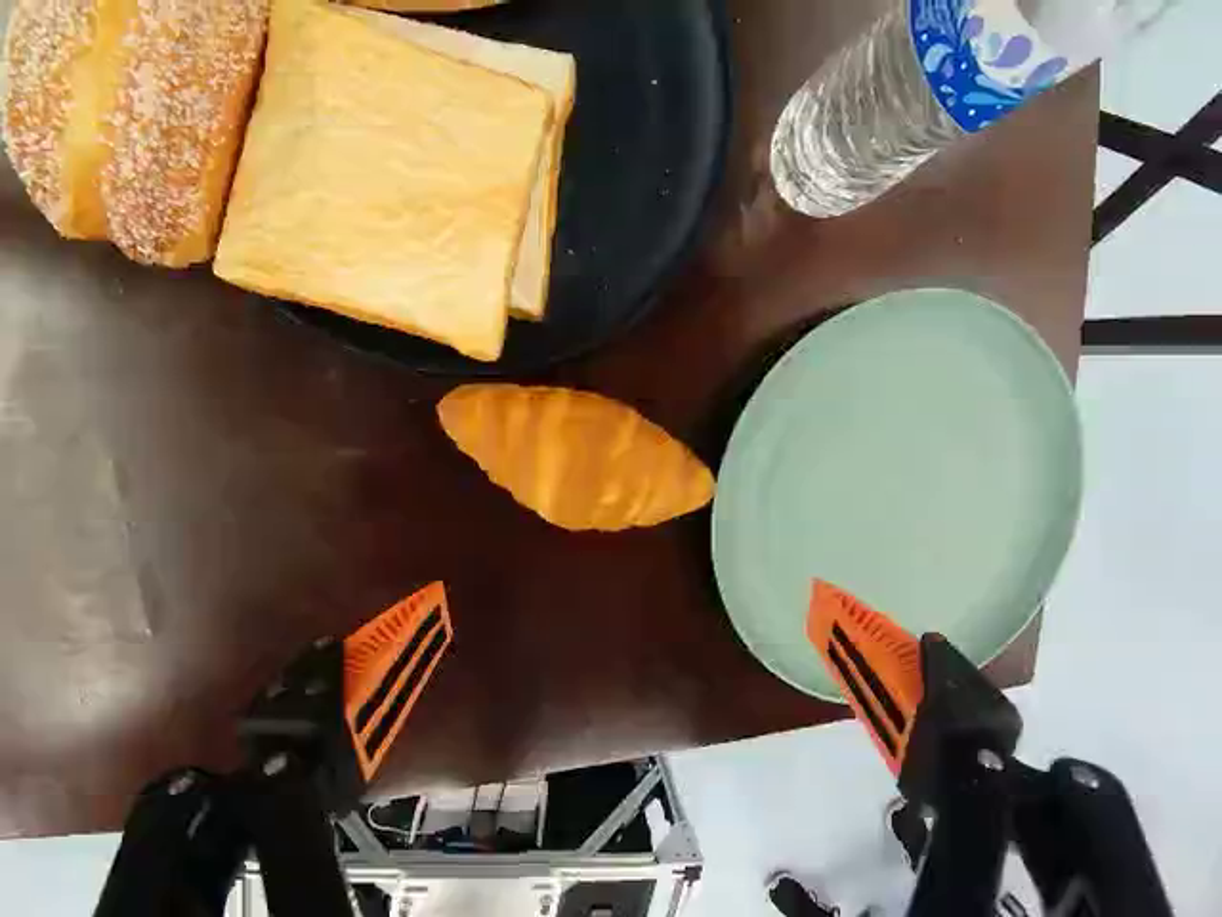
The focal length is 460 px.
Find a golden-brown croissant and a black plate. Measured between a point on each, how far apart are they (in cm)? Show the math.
Golden-brown croissant: at (579, 459), depth: about 20.7 cm
Black plate: at (671, 213), depth: about 22.4 cm
Difference in the image plane: about 13.1 cm
Depth difference = 22.4 - 20.7 = 1.7 cm
Distance = sqrt(difference in the image plane^2 + depth difference^2) = sqrt(13.1^2 + 1.7^2) = 13.2 cm
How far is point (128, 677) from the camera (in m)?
0.226
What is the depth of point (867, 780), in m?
1.375
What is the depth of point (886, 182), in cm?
20.5
